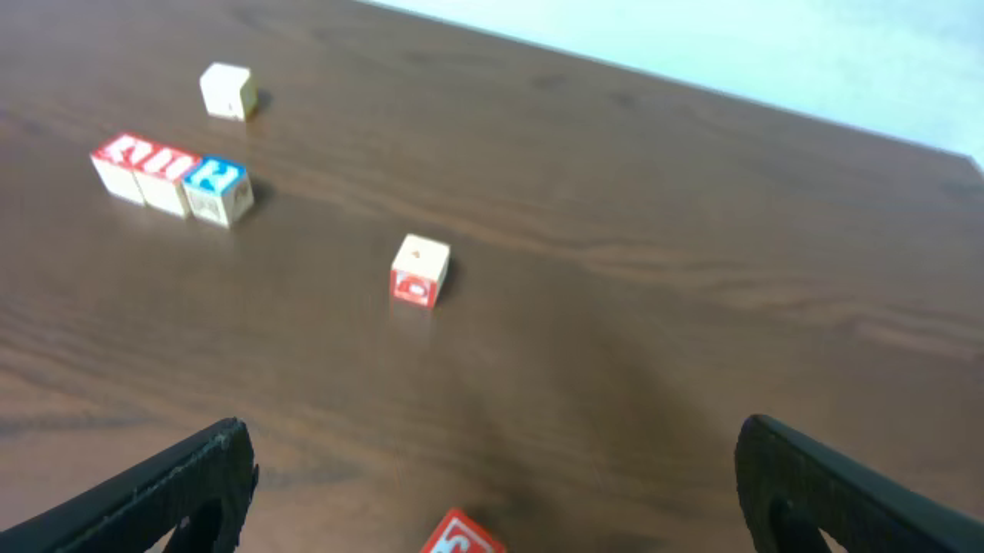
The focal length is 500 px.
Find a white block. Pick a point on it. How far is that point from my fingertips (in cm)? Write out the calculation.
Where the fingertips would meet: at (486, 457), depth ~ 9.5 cm
White block: at (217, 182), depth ~ 32.0 cm
Ahead = object depth - fingertip depth = 32.0 - 9.5 = 22.5 cm
Right of the fingertips ~ -17.4 cm
Down from the fingertips ~ -9.4 cm
Distance = sqrt(ahead**2 + right**2 + down**2) = sqrt(22.5**2 + (-17.4)**2 + (-9.4)**2) = 30.0 cm
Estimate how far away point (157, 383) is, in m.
0.26
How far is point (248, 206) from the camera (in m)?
0.35
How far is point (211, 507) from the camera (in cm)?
8.5
